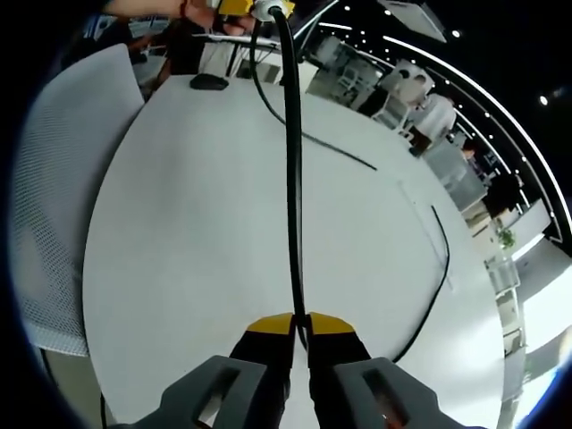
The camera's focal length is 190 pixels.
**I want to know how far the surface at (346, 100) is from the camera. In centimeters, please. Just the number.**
369.4

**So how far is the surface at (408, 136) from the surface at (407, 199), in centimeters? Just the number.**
251.0

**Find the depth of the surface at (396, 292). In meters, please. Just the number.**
0.222

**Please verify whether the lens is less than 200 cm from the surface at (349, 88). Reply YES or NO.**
NO

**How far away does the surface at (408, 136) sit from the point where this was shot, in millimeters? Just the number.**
2142

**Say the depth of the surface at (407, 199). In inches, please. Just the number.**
15.8

